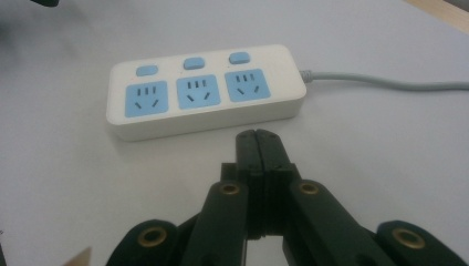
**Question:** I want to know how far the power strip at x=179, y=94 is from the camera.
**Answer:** 19.9 cm

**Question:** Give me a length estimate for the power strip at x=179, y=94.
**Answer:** 16.4 cm

